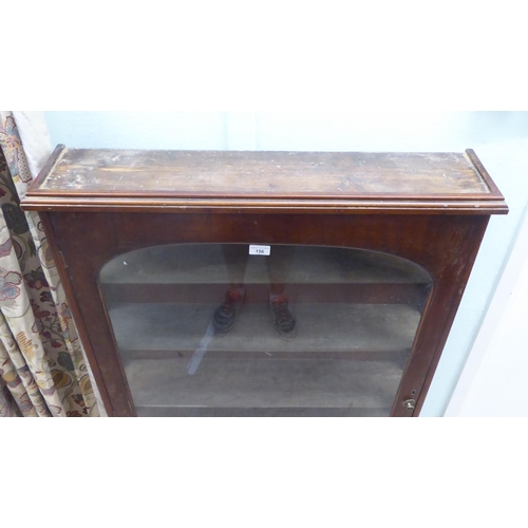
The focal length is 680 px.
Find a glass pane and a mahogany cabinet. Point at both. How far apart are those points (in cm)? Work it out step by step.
Glass pane: pixel (264, 330), depth ~ 152.2 cm
Mahogany cabinet: pixel (276, 264), depth ~ 137.6 cm
Difference in the image plane ~ 14.8 cm
Depth difference = 152.2 - 137.6 = 14.6 cm
Total distance = sqrt(difference in the image plane**2 + depth difference**2) = sqrt(14.8**2 + 14.6**2) = 20.8 cm
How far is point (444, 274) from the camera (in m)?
1.32
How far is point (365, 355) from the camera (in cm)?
155.7
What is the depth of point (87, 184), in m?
1.26
